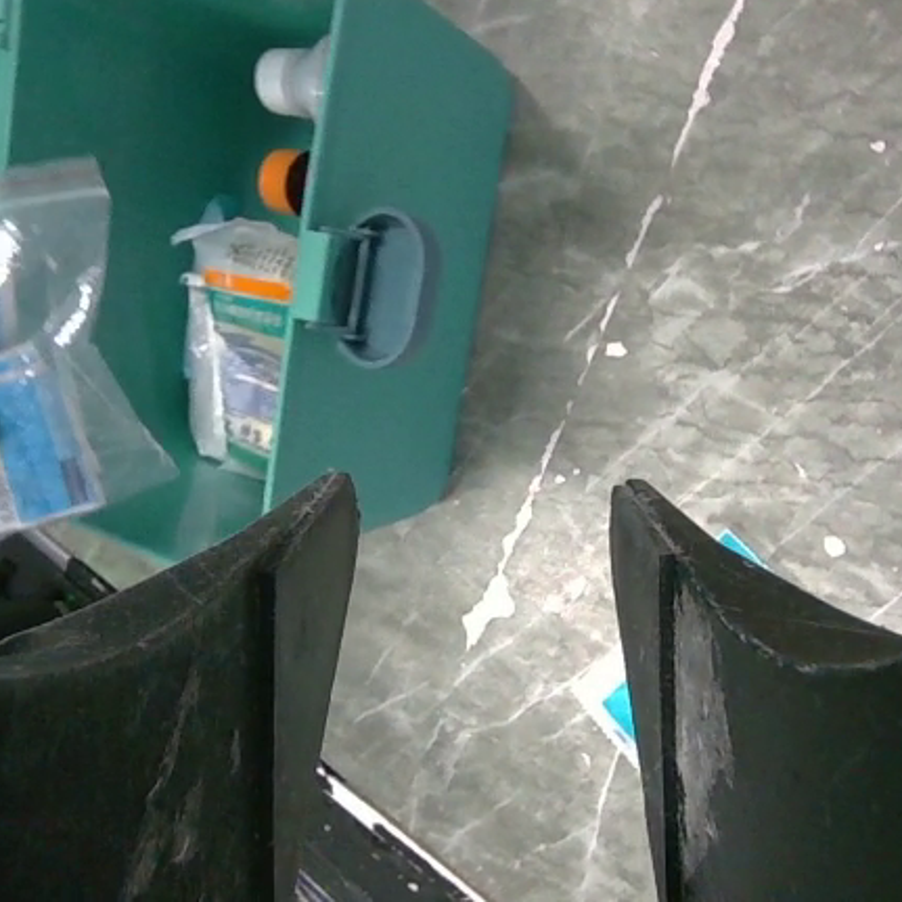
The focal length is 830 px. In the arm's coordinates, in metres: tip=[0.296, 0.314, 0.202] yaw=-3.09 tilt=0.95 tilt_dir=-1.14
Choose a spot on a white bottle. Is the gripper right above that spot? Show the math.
White bottle: at (291, 74)
Where the gripper would land: (735, 426)
Offset right in the picture ≈ -0.182 m
Offset up in the picture ≈ 0.150 m
Picture right, in the arm's axes = (cos(yaw), sin(yaw)) = (cos(-3.09), sin(-3.09)) = (-0.999, -0.052)
Picture up, in the arm's axes = (-sin(yaw), cos(yaw)) = (0.052, -0.999)
Move = offset right · picture right + offset up · picture up = -0.182 · (-0.999, -0.052) + 0.150 · (0.052, -0.999) = (0.190, -0.140) m
New position = tip + move = (0.296, 0.314) + (0.190, -0.140) = (0.486, 0.174) m
Distance to move = √(0.190² + (-0.140)²) = 0.236 m
Lined up (within 0.02 m)? 0.236 ≥ 0.02, so no
